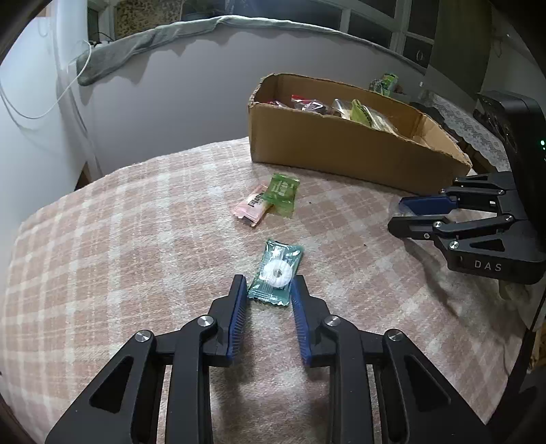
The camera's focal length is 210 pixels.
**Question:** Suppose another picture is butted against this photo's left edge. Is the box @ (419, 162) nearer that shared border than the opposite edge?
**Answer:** no

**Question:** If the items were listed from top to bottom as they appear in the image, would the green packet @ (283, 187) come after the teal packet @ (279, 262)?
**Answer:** no

